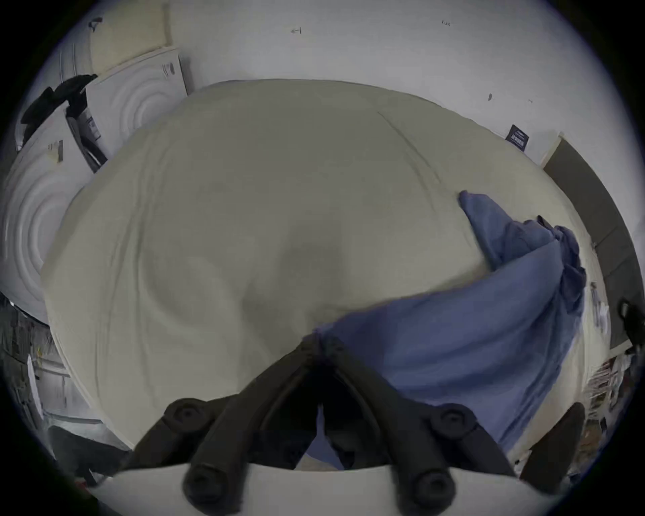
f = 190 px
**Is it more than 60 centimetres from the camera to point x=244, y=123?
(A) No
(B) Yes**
(A)

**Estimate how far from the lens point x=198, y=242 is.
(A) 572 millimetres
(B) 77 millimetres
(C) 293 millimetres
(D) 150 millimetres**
(D)

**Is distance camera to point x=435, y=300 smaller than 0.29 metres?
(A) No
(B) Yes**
(B)

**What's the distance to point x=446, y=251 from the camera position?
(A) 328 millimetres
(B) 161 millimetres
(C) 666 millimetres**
(B)

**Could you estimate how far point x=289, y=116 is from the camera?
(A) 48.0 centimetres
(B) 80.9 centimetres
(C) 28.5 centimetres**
(C)

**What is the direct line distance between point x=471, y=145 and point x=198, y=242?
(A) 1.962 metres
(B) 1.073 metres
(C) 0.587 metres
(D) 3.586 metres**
(C)

